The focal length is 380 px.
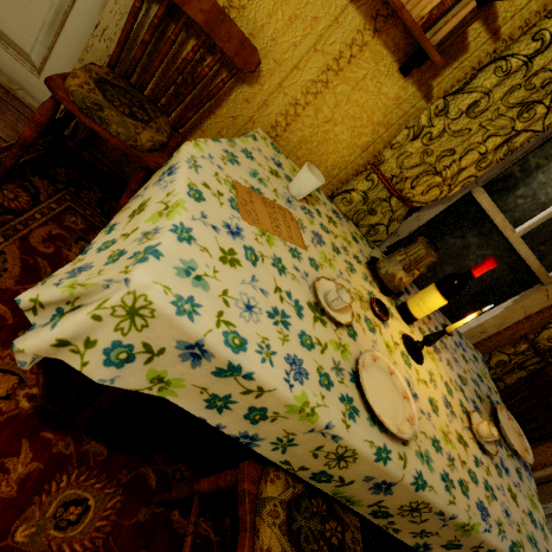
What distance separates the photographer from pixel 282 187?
162 cm

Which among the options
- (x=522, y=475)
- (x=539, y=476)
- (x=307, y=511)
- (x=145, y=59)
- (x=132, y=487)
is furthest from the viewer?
(x=539, y=476)

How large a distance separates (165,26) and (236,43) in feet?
1.29

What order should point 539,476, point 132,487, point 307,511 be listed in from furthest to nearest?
point 539,476, point 132,487, point 307,511

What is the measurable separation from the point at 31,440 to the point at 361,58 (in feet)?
6.51

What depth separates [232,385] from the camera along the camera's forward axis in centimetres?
94

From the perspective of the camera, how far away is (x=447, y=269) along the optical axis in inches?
91.3

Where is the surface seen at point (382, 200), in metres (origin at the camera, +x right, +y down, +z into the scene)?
(0.56, -0.39, 1.96)

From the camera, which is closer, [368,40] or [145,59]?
[368,40]

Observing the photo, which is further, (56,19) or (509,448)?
(56,19)

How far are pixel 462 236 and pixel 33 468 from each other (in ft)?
7.39

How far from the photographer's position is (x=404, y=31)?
164 centimetres

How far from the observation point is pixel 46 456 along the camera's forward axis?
4.23ft

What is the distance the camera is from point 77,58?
2016 millimetres

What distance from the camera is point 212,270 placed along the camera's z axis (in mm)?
990

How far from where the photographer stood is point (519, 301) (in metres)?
2.29

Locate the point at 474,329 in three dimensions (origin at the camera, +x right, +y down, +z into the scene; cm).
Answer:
(135, 37, 246)

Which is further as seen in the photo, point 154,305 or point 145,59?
point 145,59

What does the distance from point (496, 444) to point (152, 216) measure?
169cm

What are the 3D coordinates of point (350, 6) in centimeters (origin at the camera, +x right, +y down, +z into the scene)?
(32, -116, 163)

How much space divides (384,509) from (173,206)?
1121 millimetres

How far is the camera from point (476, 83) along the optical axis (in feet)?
5.14

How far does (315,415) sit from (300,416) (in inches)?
1.6
